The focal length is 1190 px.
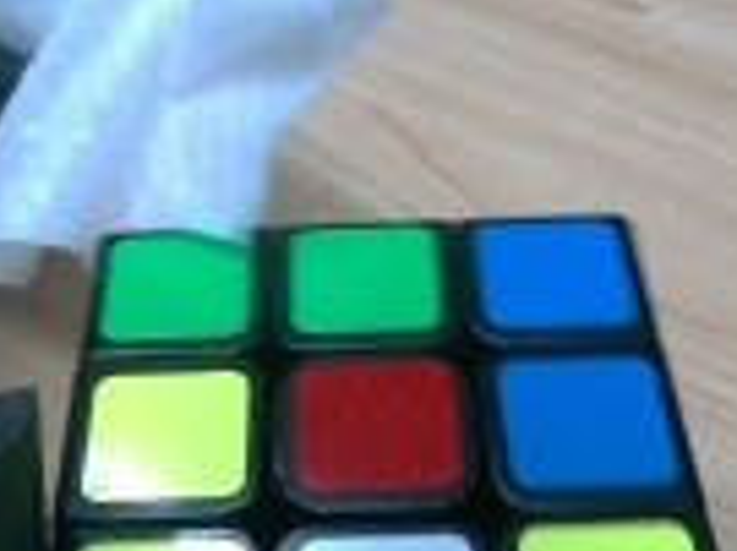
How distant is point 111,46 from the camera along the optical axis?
0.425ft

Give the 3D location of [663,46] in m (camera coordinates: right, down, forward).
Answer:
(0.057, -0.044, 0.241)

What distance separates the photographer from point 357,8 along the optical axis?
0.429 feet

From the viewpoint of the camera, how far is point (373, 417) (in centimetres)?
8.9

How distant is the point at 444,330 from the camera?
0.095 metres

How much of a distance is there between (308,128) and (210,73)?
96mm

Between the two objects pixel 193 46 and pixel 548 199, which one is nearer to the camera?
pixel 193 46

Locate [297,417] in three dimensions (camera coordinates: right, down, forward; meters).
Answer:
(-0.005, 0.011, 0.089)

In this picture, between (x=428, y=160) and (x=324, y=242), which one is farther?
(x=428, y=160)

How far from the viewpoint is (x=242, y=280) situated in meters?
0.099

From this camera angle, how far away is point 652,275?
0.646 ft

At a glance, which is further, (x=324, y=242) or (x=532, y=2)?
(x=532, y=2)

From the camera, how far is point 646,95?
231 mm

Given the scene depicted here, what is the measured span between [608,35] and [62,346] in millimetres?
125

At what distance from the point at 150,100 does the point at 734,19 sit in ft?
0.510

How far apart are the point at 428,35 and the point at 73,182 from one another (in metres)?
0.132

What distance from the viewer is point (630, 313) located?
0.096 m
